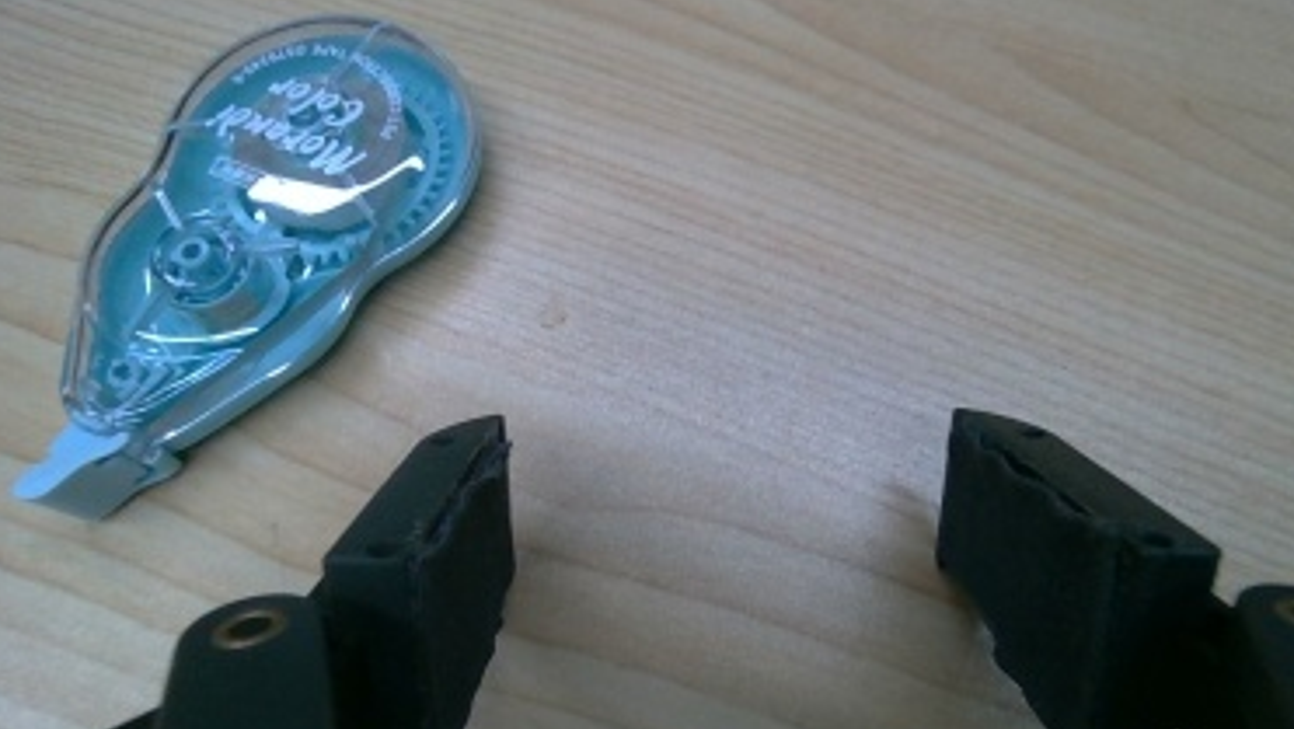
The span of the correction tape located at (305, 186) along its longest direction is 8 cm.
